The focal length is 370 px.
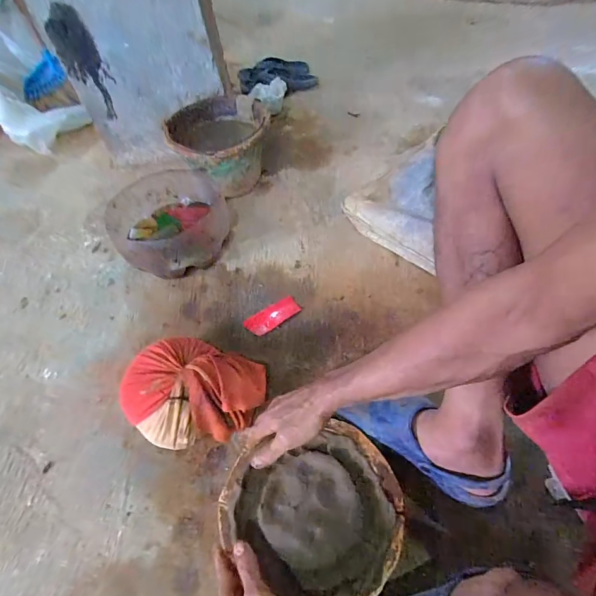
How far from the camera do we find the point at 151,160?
1.065 m

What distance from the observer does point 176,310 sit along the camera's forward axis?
2.460ft

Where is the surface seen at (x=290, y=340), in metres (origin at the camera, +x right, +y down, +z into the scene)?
(-0.014, 0.078, 0.680)

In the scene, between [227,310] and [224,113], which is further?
[224,113]

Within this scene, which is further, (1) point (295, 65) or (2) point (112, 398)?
(1) point (295, 65)

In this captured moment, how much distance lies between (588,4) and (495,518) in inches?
79.90

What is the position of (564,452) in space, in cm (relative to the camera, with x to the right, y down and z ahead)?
(27.1, 15.7, 37.9)

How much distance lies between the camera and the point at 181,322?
738 millimetres

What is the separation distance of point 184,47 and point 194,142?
0.700 feet

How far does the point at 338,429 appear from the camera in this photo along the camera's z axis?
0.535 meters

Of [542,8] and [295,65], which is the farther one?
[542,8]

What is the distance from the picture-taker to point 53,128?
115.0 cm

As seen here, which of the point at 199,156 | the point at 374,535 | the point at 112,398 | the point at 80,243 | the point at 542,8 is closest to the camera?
the point at 374,535

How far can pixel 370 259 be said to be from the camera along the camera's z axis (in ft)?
2.600

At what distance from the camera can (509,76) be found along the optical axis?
0.323 m

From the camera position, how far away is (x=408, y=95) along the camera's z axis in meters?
1.222

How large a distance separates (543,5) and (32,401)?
2.143 metres

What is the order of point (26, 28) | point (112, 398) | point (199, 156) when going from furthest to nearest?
point (26, 28)
point (199, 156)
point (112, 398)

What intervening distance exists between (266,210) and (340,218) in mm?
178

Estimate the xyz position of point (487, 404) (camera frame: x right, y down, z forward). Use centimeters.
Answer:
(22.2, 12.5, 43.5)

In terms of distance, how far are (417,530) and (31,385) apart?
2.219ft

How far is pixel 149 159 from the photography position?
41.83 inches

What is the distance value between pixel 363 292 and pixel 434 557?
0.435m
